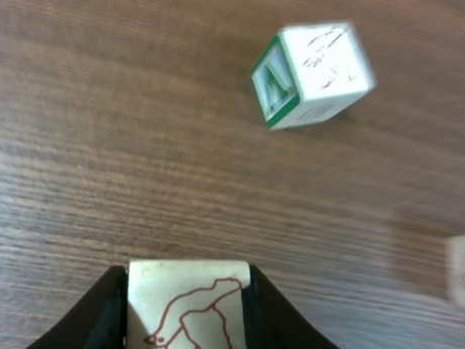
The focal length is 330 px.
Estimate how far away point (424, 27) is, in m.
0.182
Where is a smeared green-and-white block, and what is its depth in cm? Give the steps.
Position in the image: (312, 76)
Endpoints: (256, 90), (363, 54)
Span in the image = √((363 − 256)² + (90 − 54)²) = 113 px
Actual span ≈ 4.3 cm
Distance from the camera = focal length × actual span / span in the image = 330 × 4.3 / 113 = 12.6 cm
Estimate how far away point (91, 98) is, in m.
0.131
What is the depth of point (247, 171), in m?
0.135
